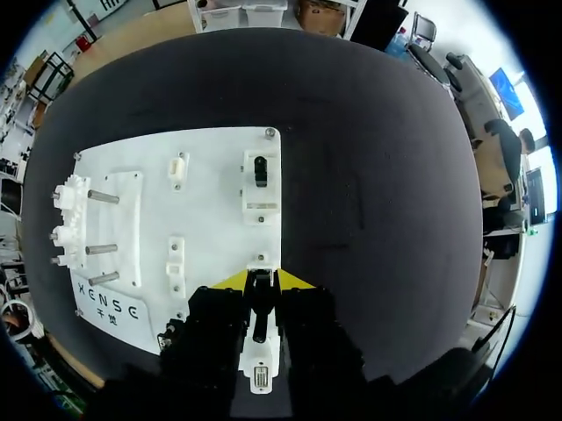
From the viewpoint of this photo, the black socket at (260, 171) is 114 mm away.
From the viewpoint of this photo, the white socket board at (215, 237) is 154 mm away.
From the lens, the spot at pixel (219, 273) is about 150 mm away.
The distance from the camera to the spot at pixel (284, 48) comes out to 196 mm.
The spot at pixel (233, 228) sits 156 mm from the camera.
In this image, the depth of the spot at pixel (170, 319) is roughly 129 mm.
